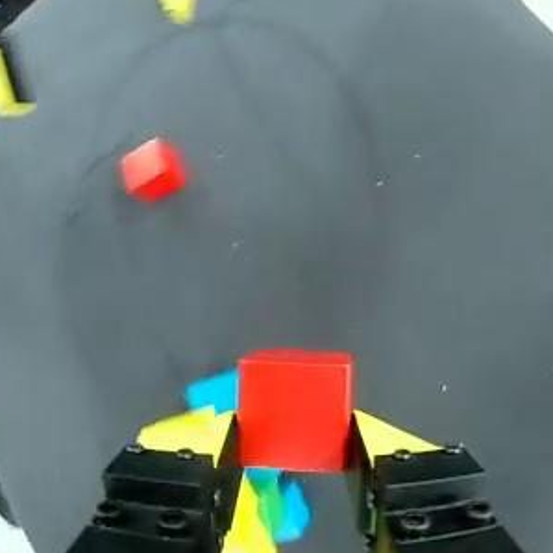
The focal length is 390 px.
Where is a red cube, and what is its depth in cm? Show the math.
Location: (293, 391)
Endpoints: (239, 408), (350, 412)
Size in pixels = √((350 - 239)² + (412 - 408)²) = 111 px
Real size ≈ 3.2 cm
Depth = focal length × real size / size in pixels = 390 × 3.2 / 111 = 11.2 cm
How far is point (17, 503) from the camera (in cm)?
28.6
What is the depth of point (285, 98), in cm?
26.5
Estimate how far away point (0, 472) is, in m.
0.29
